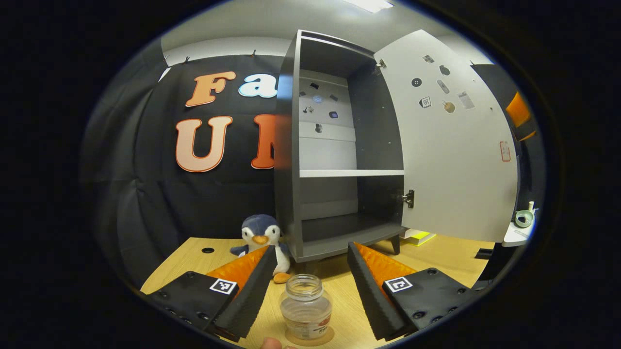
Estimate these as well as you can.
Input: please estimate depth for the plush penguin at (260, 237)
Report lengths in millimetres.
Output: Somewhere near 315 mm.
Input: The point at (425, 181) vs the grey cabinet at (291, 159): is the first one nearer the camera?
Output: Nope
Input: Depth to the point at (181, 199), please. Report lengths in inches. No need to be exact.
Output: About 21 in.
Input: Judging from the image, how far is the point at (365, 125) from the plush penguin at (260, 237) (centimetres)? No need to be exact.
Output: About 59 cm apart.
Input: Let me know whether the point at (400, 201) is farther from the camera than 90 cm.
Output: Nope
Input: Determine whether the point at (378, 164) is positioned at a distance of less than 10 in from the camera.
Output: Nope
